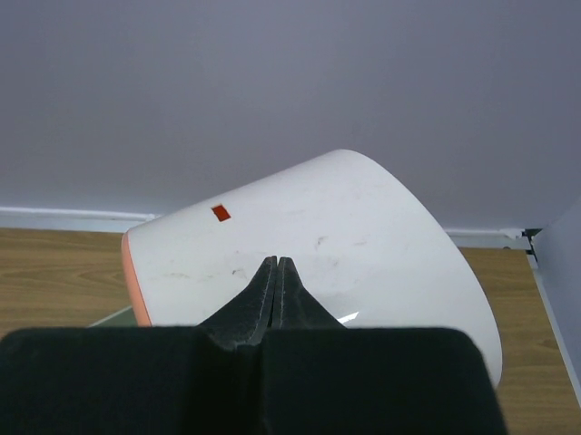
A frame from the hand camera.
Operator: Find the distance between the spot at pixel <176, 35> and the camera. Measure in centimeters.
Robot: About 29.4 cm.
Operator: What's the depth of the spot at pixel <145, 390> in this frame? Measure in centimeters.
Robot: About 3.1 cm.
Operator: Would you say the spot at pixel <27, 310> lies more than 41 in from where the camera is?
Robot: No.
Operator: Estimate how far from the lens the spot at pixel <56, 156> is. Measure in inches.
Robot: About 16.5 in.
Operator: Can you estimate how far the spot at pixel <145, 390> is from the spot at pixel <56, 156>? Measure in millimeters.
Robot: About 480 mm.
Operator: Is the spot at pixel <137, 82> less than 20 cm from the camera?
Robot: No.
